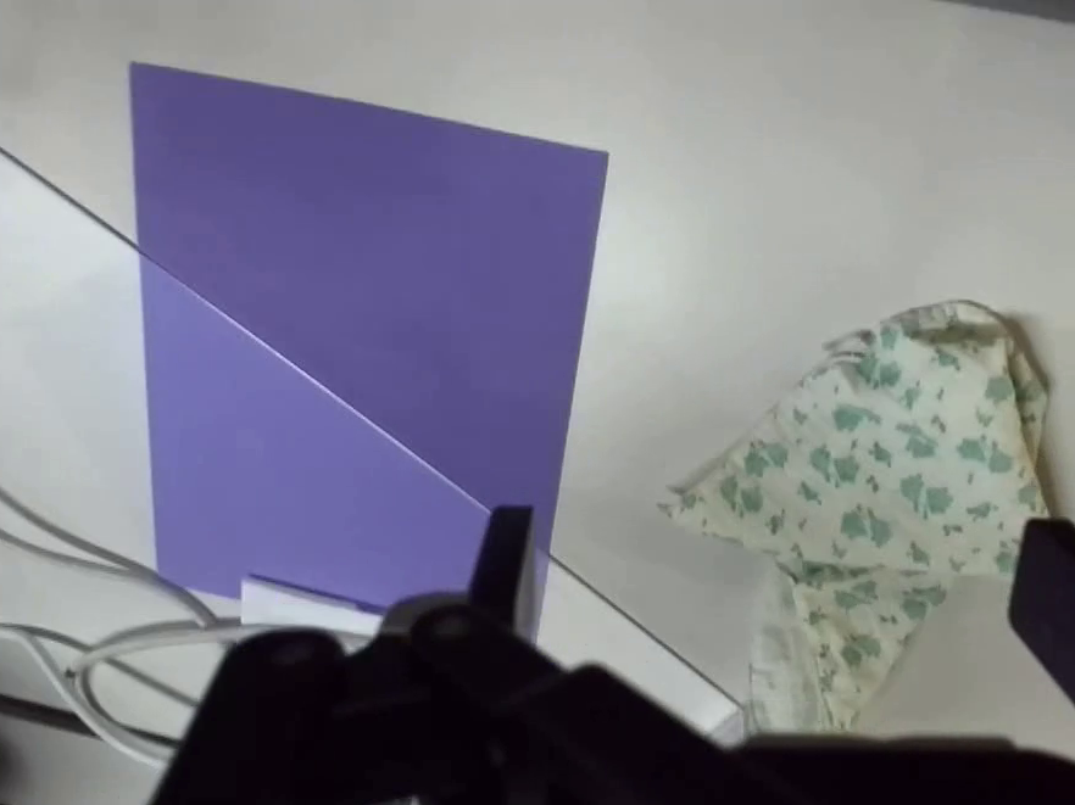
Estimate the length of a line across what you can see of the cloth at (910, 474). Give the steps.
Physical size ≈ 20.5 cm
Edges: (760, 612), (1030, 365)
Size in the image = √((1030 - 760)² + (612 - 365)²) = 366 px
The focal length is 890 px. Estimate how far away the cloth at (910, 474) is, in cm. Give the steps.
Depth = focal length · physical size / size in the image = 890 · 20.5 / 366 = 49.8 cm
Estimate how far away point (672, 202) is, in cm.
45.8
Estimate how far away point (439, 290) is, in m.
0.494
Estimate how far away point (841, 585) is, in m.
0.514
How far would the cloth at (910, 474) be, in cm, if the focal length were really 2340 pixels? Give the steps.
Depth = focal length · physical size / size in the image = 2340 · 20.5 / 366 = 131.1 cm
